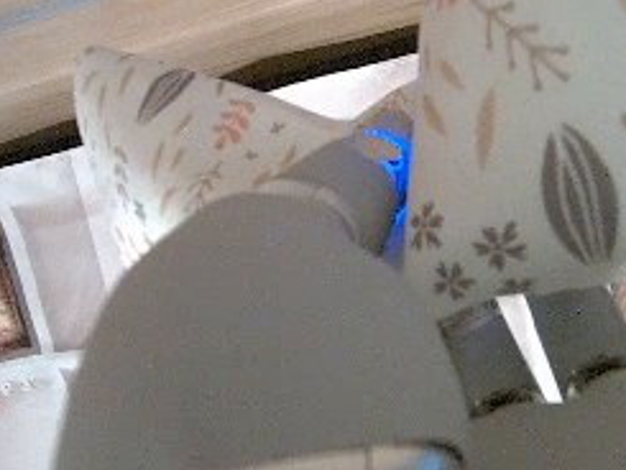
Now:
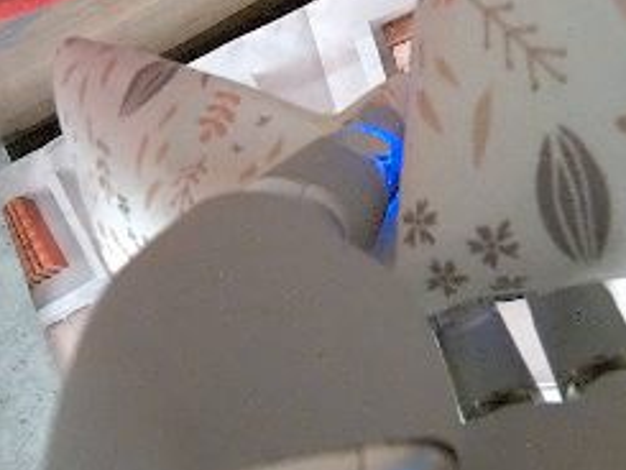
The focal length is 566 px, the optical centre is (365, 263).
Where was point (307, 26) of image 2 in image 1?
[72, 169]
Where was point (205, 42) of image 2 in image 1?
out of view
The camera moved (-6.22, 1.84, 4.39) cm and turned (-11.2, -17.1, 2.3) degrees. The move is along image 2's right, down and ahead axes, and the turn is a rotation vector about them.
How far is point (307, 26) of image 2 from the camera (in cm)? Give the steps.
Match in image 1: (72, 169)
Lens distortion: small, but non-square pixels can throw off triangulation
Depth by eye ≈ 52.3 cm
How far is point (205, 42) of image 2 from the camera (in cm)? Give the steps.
Match in image 1: out of view, so can't triangulate
Depth by eye ≈ 59.7 cm
